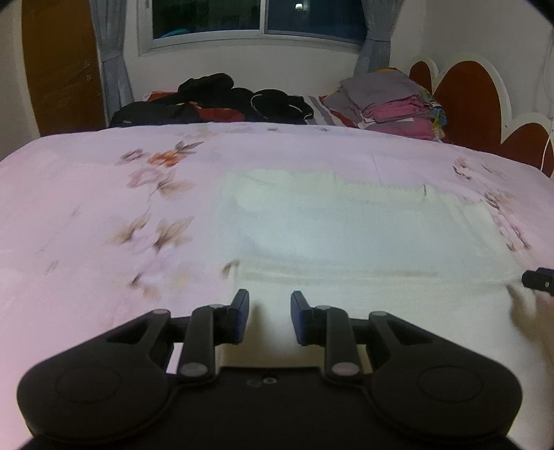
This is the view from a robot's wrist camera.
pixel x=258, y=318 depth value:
190 millimeters
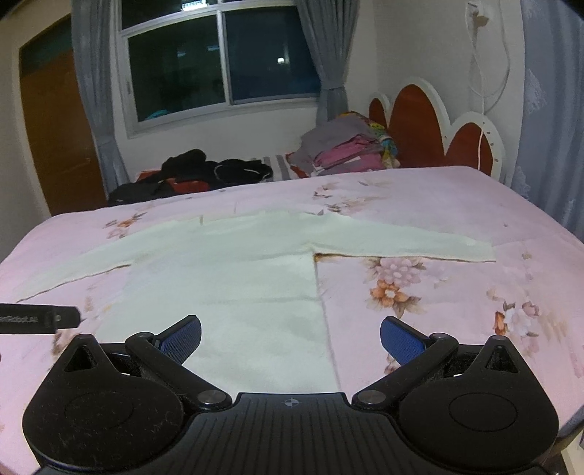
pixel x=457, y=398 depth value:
49 millimeters
